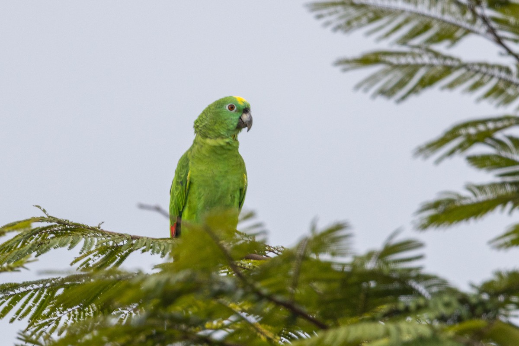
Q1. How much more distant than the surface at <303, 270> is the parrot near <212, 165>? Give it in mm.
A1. Estimated 561mm.

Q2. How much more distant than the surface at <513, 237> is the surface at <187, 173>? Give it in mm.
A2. Estimated 536mm.

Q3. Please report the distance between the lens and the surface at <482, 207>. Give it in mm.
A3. 576mm, roughly.

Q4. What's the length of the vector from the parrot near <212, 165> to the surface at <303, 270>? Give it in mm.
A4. I get 575mm.

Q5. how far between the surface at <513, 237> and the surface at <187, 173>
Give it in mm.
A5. I get 612mm.

